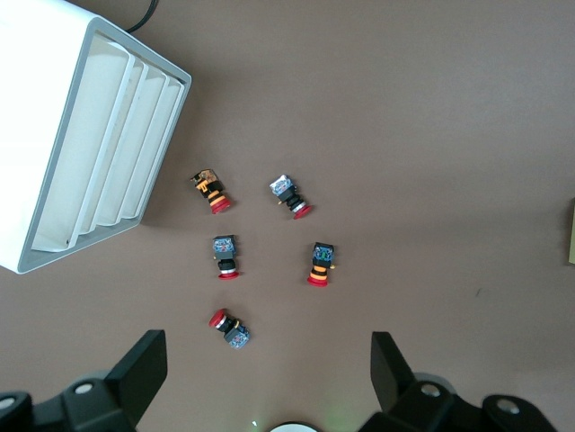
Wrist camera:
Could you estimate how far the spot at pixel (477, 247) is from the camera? Somewhere near 63.6 centimeters.
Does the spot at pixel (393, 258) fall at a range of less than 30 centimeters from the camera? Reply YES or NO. NO
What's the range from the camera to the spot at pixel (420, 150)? About 60.8 centimeters.
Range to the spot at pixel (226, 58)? Approximately 59.2 centimeters.
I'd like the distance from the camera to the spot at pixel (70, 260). The depth is 67.6 centimeters.
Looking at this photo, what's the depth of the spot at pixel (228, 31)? The depth is 58.4 centimeters.
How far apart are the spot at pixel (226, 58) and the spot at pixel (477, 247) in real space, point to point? Estimated: 55.9 centimeters.
